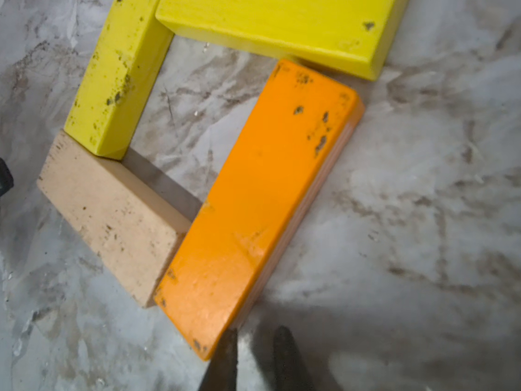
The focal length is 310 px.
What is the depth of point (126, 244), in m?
0.115
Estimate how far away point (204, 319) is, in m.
0.095
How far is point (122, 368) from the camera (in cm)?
12.6
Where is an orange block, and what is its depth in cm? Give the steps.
Location: (261, 201)
Opposite edges: (182, 334), (326, 77)
Size in pixels = sqrt((326 - 182)^2 + (334 - 77)^2) = 295 px
True size: about 8.5 cm
Distance from the camera = focal length * true size / size in pixels = 310 * 8.5 / 295 = 8.9 cm
